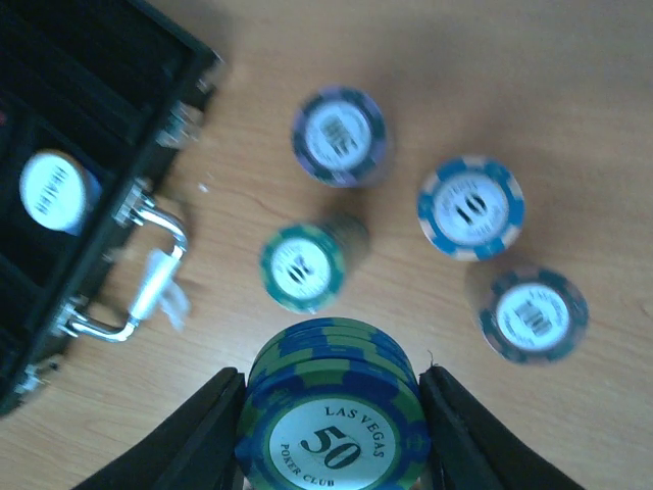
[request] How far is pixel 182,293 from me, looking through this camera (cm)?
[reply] 27.0
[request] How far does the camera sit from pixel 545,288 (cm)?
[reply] 15.4
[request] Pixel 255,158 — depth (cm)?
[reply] 24.7
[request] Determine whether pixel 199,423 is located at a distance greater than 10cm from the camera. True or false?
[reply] false
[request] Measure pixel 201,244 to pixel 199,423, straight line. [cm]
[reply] 21.1
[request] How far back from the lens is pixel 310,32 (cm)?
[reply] 23.0
